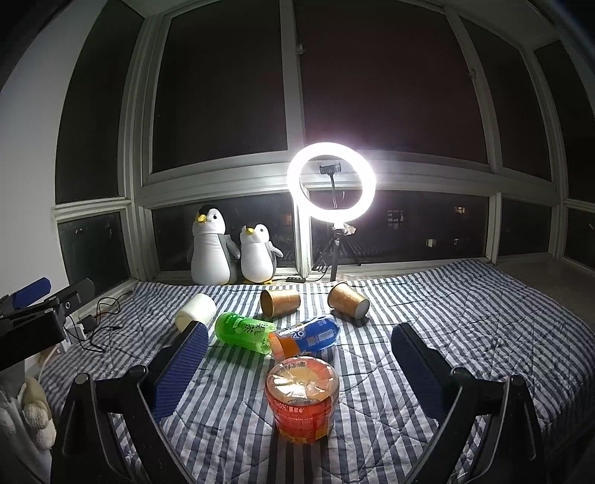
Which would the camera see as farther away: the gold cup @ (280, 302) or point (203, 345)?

the gold cup @ (280, 302)

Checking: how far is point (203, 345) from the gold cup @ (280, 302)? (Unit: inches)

17.4 inches

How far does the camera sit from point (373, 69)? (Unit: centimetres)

65.9 centimetres

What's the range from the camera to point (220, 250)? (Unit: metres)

0.775 metres

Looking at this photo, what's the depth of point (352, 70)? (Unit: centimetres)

66.9 centimetres

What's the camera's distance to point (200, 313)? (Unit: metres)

0.487 metres

